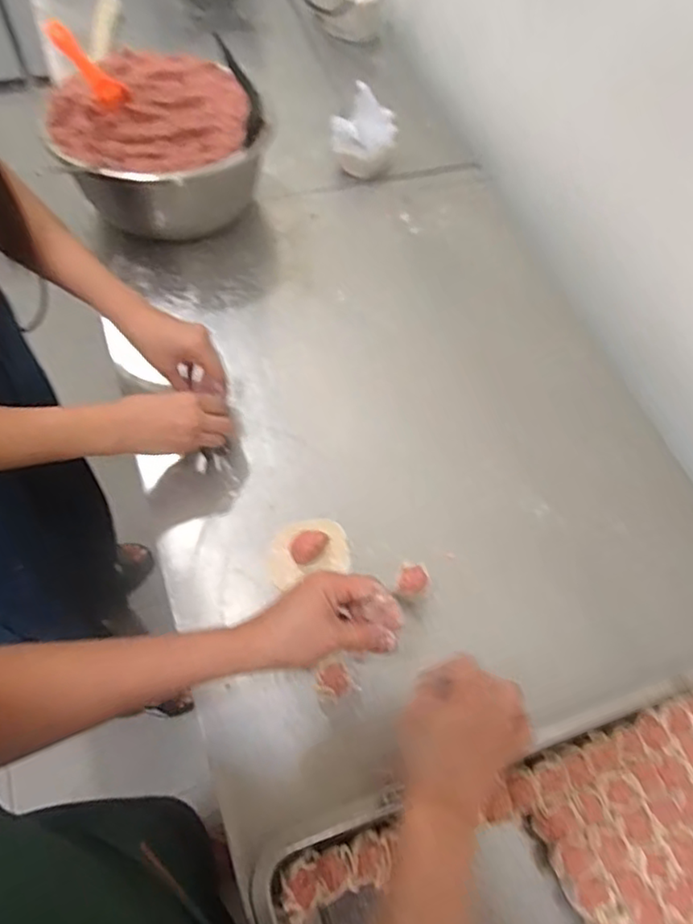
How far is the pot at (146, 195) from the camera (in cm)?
84.8
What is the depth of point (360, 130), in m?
0.925
